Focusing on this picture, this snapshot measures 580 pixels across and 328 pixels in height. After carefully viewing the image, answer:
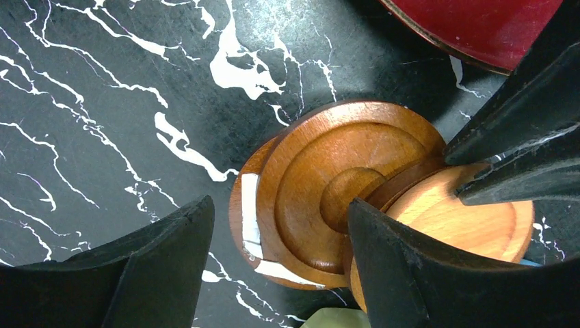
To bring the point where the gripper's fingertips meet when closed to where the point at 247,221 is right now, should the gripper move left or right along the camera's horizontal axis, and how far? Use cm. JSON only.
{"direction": "left", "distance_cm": 1.9}

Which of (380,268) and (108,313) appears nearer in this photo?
(108,313)

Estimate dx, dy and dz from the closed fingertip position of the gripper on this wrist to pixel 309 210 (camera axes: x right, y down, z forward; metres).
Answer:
(0.016, 0.005, 0.008)

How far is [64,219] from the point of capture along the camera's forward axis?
175mm

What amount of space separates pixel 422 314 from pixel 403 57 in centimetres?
13.3

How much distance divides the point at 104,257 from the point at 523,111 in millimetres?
139

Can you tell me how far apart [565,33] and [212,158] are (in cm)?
15.3

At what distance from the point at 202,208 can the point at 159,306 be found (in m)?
0.049

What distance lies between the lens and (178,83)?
0.509 feet

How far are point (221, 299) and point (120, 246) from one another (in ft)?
0.454

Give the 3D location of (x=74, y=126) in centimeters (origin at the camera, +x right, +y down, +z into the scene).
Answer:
(-11.4, -2.2, 15.9)

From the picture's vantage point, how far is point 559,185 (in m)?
0.099

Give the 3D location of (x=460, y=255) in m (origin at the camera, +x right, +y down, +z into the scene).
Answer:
(0.046, 0.023, 0.076)

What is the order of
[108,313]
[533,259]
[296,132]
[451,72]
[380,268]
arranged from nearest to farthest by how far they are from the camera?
[108,313] → [380,268] → [296,132] → [451,72] → [533,259]

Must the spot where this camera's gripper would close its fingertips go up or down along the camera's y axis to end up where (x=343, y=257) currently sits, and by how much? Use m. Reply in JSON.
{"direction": "down", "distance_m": 0.033}

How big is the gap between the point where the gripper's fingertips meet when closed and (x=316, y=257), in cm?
4.3

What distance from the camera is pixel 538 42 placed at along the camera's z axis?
3.65 inches

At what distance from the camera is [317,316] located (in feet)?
0.669

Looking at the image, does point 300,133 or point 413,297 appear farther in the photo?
point 300,133

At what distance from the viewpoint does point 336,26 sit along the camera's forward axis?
0.151 m

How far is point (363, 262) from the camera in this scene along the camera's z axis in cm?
11.9

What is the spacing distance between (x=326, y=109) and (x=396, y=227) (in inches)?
2.52

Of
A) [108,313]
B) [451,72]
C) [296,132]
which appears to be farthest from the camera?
[451,72]

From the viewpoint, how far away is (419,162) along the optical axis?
0.150 m

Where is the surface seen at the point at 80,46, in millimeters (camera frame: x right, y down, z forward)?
(-102, -60, 146)

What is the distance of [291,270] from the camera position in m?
0.168
